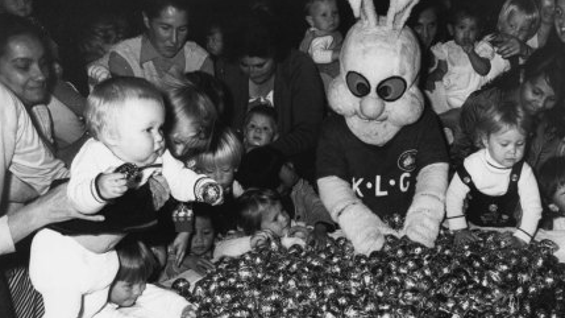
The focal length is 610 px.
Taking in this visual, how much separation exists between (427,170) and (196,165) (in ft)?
1.80

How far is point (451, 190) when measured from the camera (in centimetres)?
148

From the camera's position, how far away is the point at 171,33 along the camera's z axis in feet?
4.87

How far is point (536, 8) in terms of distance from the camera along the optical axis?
1744 millimetres

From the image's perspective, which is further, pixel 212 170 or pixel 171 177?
pixel 212 170

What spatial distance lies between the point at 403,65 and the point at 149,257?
2.24 ft

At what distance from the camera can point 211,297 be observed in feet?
4.19

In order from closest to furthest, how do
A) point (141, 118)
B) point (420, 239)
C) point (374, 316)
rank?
point (141, 118), point (374, 316), point (420, 239)

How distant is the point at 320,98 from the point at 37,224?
0.94 metres

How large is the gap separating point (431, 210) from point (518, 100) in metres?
0.51

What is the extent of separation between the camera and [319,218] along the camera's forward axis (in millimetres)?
1598

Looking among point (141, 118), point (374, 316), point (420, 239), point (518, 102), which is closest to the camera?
point (141, 118)

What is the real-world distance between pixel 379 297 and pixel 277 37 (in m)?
0.82

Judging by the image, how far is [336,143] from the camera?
4.83 ft

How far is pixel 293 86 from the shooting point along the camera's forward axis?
1682mm

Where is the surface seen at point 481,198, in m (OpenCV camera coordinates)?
(0.51, 0.10, 1.52)

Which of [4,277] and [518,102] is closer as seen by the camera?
[4,277]

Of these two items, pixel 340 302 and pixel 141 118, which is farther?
pixel 340 302

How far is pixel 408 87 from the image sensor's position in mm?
1395

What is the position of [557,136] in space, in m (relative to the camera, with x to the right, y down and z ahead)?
(0.75, -0.06, 1.61)

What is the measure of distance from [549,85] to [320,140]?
26.0 inches

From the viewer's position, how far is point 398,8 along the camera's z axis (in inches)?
53.0

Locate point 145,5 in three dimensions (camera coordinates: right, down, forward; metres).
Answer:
(-0.32, -0.36, 1.46)
